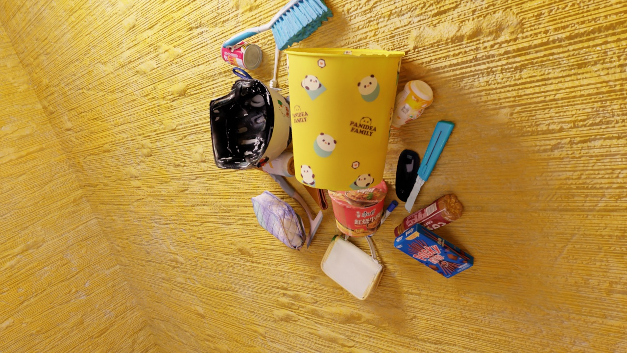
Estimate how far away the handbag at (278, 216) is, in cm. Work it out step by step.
Edge pixels: (251, 198), (306, 239)
True size ≈ 19.9 cm
Apparent size = √((306 − 251)² + (239 − 198)²) = 69 px
Focal length ≈ 450 px
Depth = focal length × true size / apparent size = 450 × 19.9 / 69 = 129.8 cm
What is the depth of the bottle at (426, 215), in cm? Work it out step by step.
Edge pixels: (395, 235), (461, 202)
True size ≈ 16.5 cm
Apparent size = √((461 − 395)² + (235 − 202)²) = 74 px
Depth = focal length × true size / apparent size = 450 × 16.5 / 74 = 100.3 cm
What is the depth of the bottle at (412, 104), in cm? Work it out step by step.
Edge pixels: (429, 85), (391, 125)
True size ≈ 11.1 cm
Apparent size = √((429 − 391)² + (125 − 85)²) = 55 px
Depth = focal length × true size / apparent size = 450 × 11.1 / 55 = 90.8 cm
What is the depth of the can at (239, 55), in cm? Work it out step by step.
Edge pixels: (221, 48), (261, 60)
True size ≈ 11.0 cm
Apparent size = √((261 − 221)² + (60 − 48)²) = 42 px
Depth = focal length × true size / apparent size = 450 × 11.0 / 42 = 117.9 cm
